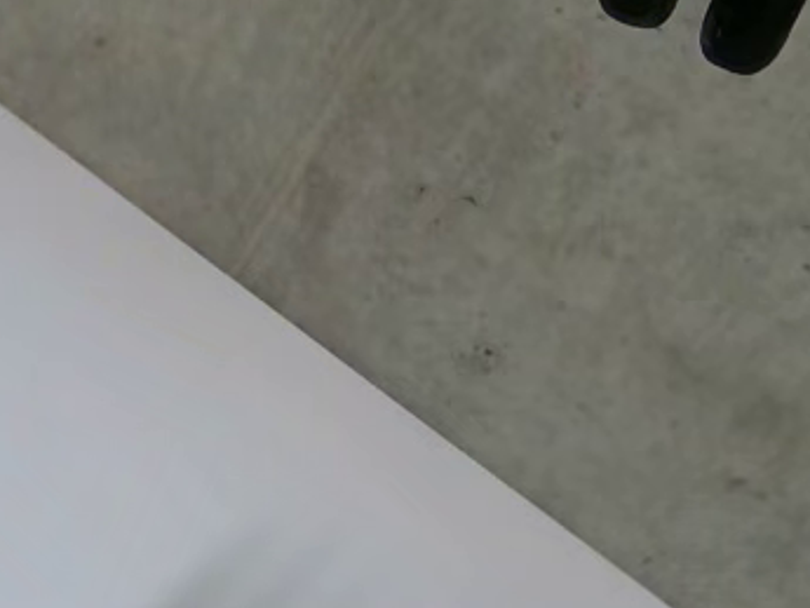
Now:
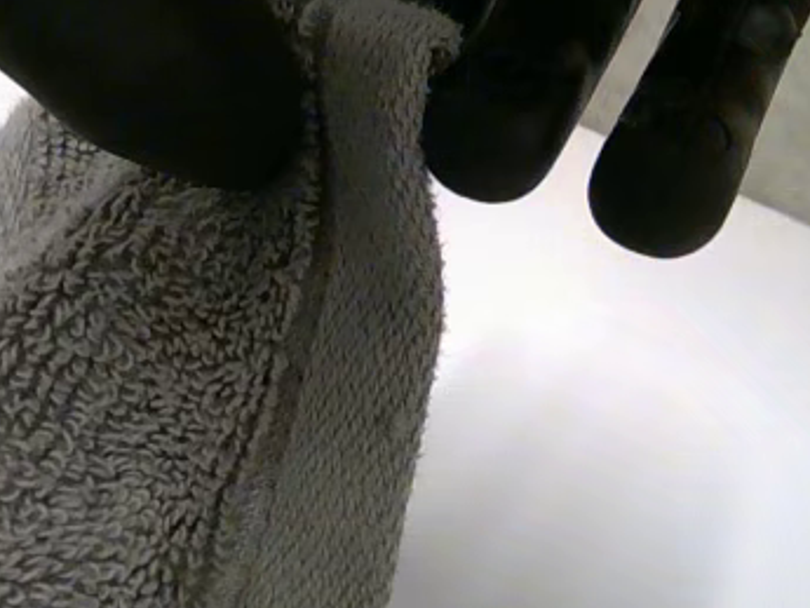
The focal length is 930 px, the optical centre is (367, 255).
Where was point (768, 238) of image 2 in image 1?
[572, 572]
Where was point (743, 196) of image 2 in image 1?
[552, 517]
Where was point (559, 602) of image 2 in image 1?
out of view
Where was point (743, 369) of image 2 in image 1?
out of view
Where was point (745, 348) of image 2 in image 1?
out of view
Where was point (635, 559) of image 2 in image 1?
out of view
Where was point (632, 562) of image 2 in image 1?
out of view
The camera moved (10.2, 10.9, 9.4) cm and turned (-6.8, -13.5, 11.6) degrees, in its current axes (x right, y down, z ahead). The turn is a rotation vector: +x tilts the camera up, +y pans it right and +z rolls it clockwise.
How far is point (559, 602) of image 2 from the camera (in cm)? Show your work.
In image 1: out of view, so can't triangulate
Depth by eye: about 24.5 cm
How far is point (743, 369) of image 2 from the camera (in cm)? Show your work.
In image 1: out of view, so can't triangulate
Depth by eye: about 37.7 cm
